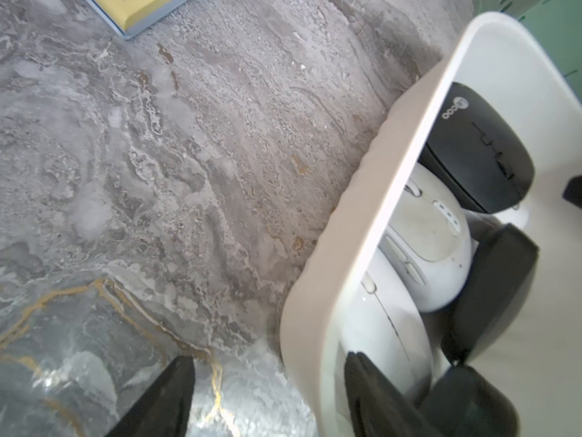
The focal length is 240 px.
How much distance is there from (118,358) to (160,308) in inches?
1.04

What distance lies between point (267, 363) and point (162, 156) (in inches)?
4.77

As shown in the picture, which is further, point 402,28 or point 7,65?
point 402,28

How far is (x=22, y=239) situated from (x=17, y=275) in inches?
0.58

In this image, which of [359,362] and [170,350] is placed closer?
[359,362]

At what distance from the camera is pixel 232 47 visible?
0.151 metres

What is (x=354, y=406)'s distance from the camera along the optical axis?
0.286ft

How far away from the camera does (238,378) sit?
0.128 meters

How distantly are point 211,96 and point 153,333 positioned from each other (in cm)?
12.4

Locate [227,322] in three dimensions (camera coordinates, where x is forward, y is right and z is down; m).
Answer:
(0.129, -0.035, 0.052)

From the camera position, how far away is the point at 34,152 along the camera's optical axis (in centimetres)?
10.2

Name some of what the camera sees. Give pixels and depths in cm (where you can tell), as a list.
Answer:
- pale mouse (387, 333): 13.3 cm
- storage box (353, 234)

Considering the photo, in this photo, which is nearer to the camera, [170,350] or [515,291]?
[170,350]

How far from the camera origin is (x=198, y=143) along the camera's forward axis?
0.442 feet

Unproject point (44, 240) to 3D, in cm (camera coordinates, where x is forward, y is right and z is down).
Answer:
(10.0, -11.1, 0.9)

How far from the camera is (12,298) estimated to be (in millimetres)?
93

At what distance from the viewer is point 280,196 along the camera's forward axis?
15.2cm

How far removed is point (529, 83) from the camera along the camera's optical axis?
15.7 centimetres
